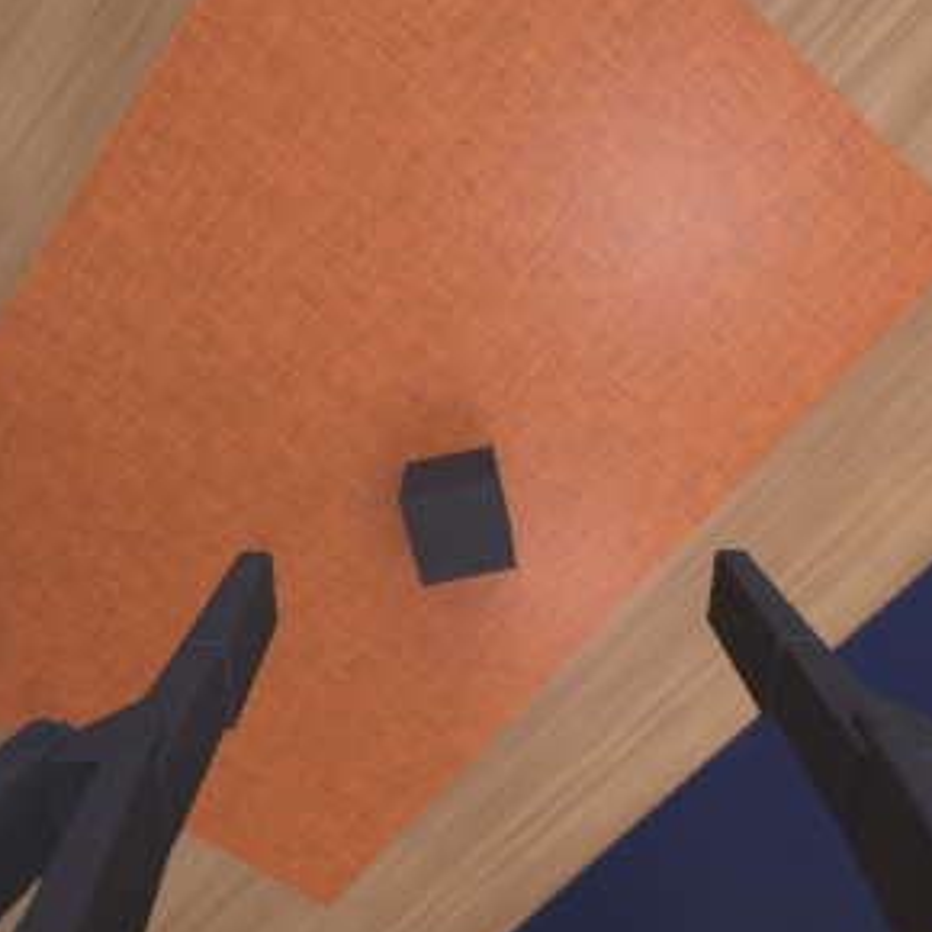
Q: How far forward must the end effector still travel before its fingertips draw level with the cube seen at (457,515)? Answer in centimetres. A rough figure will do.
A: 12 centimetres more.
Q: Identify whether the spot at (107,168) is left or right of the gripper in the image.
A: The spot at (107,168)? left.
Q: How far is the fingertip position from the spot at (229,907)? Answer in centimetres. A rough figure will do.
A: About 38 centimetres straight-line.
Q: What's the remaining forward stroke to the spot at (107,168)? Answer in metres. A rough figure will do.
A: Approximately 0.16 metres.
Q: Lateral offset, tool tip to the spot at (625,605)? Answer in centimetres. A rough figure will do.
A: That's 8 centimetres to the right.
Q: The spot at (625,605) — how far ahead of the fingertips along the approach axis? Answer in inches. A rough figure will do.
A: Approximately 6 inches.
